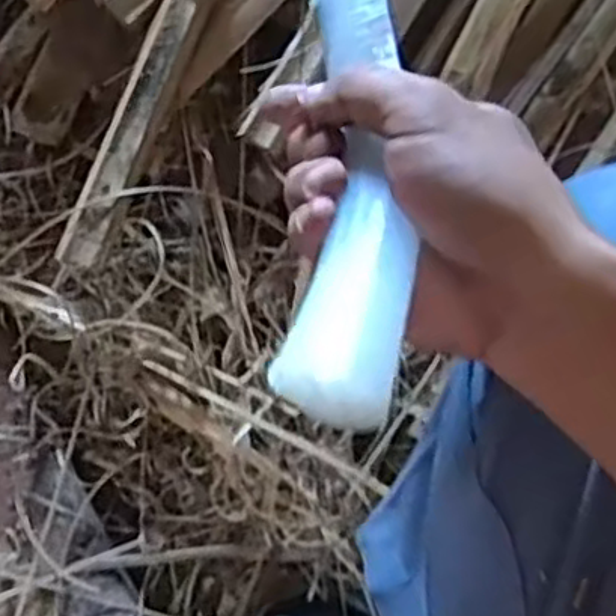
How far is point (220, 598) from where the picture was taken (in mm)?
732

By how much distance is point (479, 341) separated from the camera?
1.046 feet

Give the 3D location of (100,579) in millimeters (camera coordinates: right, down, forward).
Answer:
(-155, 201, 696)

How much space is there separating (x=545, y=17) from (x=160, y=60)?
1.069 feet

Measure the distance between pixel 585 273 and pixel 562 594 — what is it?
146 mm

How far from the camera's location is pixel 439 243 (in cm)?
31.5

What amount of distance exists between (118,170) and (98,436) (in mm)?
209

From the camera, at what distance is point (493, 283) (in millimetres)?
309

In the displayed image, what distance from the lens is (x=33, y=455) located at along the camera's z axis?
0.72 meters

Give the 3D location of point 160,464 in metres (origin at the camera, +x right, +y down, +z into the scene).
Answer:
(-0.116, 0.122, 0.731)

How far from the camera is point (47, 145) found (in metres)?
0.80

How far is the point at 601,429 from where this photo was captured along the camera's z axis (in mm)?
317

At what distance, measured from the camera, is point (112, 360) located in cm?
73.2

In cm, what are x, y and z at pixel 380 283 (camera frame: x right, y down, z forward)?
(2.4, -0.8, 30.9)

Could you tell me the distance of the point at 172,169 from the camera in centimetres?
78.0

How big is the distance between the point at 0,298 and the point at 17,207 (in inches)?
3.65
